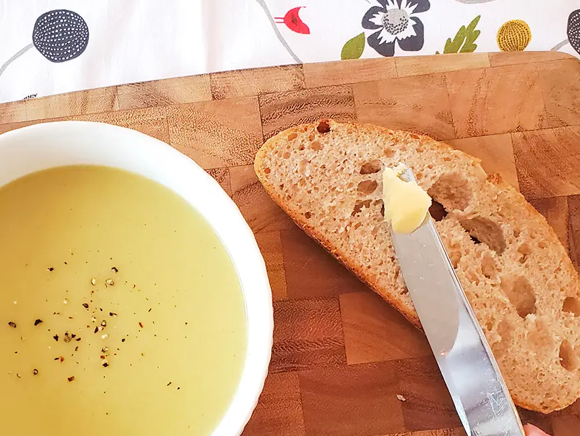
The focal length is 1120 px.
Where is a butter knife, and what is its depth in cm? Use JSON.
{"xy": [477, 383], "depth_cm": 44.6}
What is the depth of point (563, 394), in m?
0.456
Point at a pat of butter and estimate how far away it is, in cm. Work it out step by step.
Pixel: (403, 201)
Opposite edges: (391, 167), (413, 230)
Size in pixels = √((413 − 391)² + (230 − 167)²) = 67 px
Actual size ≈ 2.7 cm
Distance = focal length × actual size ÷ size in pixels = 1120 × 2.7 ÷ 67 = 45.1 cm
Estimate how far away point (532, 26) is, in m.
0.491
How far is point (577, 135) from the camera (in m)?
0.471
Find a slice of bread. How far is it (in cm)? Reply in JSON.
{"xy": [470, 236], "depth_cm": 47.2}
